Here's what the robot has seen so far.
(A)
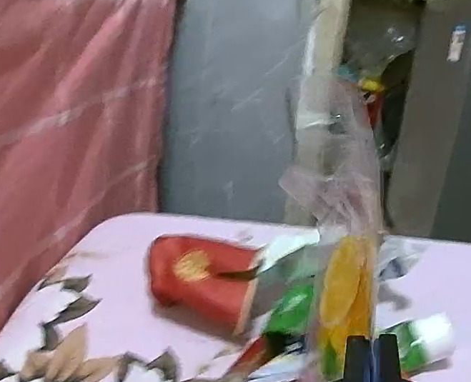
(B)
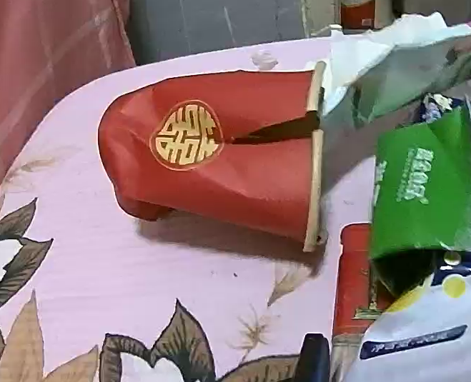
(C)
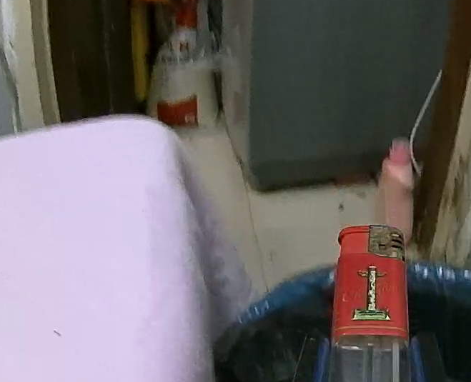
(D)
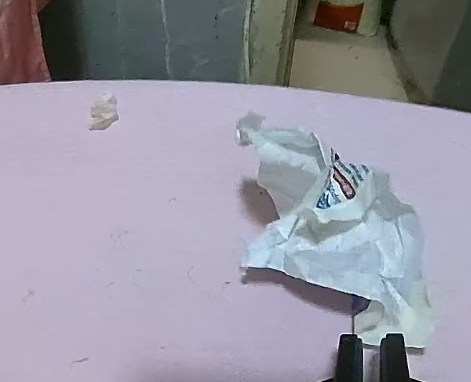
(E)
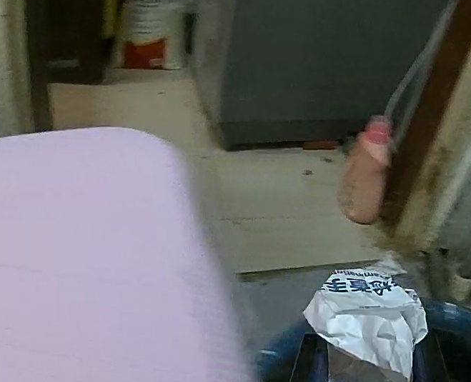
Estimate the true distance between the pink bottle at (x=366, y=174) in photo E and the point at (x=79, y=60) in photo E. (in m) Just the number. 0.942
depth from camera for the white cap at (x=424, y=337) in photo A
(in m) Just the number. 0.245
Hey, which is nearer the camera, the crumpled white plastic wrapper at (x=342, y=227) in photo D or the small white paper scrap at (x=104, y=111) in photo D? crumpled white plastic wrapper
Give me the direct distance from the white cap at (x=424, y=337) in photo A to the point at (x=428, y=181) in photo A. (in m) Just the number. 1.007
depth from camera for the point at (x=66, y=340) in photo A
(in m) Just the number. 0.274
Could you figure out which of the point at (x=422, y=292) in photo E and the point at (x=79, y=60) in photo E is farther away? point at (x=79, y=60) in photo E
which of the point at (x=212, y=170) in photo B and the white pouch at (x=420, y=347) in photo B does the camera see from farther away point at (x=212, y=170) in photo B
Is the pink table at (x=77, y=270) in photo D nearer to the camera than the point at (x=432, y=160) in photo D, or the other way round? pink table at (x=77, y=270) in photo D
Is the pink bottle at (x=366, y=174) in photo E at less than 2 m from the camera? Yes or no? Yes.
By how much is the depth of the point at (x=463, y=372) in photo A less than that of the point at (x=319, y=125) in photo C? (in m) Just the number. 0.789
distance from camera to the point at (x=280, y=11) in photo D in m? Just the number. 0.479
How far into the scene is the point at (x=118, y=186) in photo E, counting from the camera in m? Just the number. 0.217
